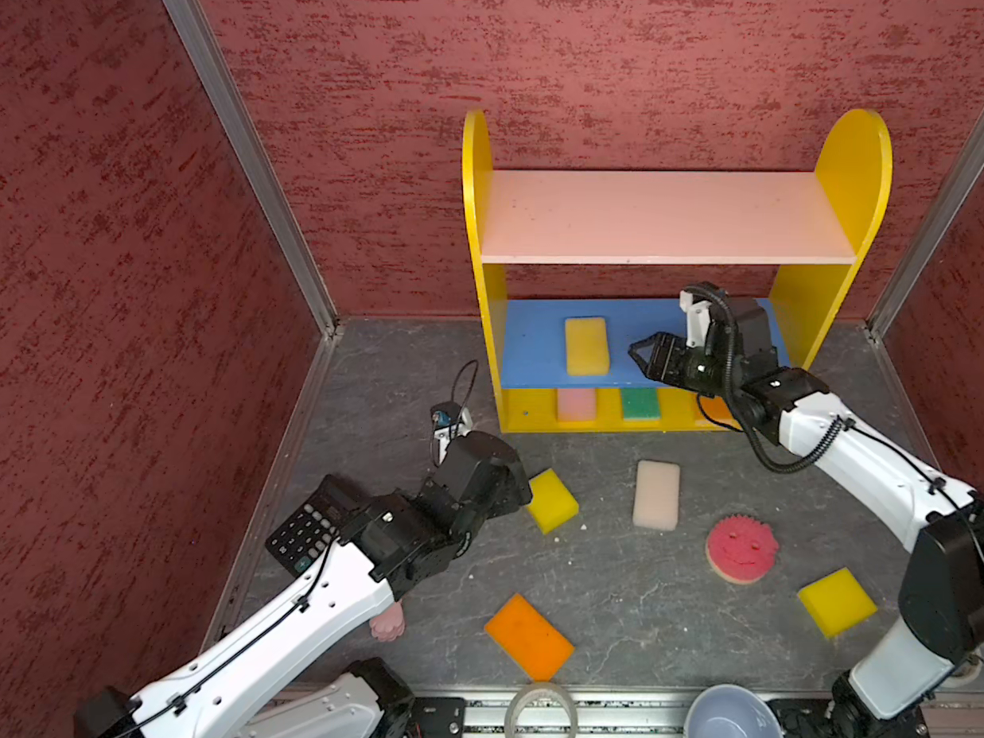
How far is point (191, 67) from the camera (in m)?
0.841
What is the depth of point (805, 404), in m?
0.607
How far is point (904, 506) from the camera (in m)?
0.491
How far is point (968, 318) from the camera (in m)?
1.007
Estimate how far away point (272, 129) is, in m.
0.952
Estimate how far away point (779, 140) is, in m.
0.956
